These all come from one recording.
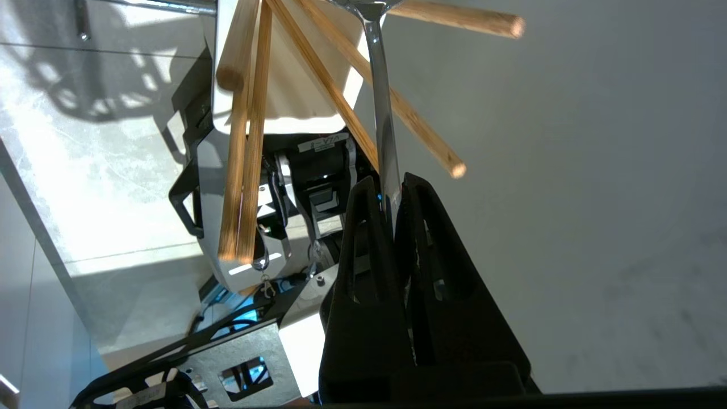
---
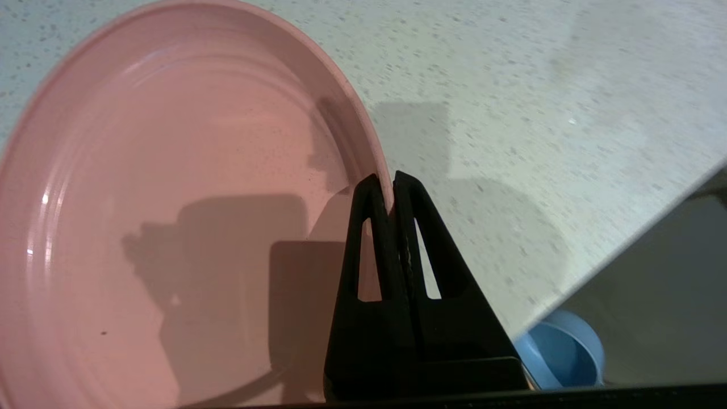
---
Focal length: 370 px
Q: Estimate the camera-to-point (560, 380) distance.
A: 52.9 centimeters.
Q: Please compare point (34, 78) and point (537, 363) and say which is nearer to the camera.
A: Point (34, 78).
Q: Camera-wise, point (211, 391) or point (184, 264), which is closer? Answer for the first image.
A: Point (211, 391).
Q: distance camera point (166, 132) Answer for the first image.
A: 78.6 centimeters.
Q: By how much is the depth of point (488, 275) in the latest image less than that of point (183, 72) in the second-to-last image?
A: 47.8 centimeters.
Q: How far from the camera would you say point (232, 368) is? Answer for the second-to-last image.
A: 43.1 centimeters.
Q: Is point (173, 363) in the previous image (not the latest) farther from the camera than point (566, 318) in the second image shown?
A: No.
